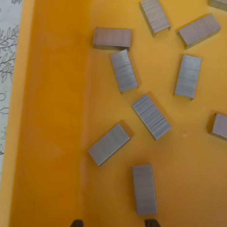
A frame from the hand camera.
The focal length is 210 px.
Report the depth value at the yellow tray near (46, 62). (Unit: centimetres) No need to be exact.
Its depth is about 10 cm.

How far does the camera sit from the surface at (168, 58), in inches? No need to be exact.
6 in or so.

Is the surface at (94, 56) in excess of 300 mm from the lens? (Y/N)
N

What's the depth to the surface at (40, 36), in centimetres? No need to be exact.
Its depth is about 10 cm.

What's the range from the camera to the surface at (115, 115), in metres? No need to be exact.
0.14 m from the camera.

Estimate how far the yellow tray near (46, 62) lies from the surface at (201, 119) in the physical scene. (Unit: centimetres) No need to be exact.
That's roughly 10 cm.

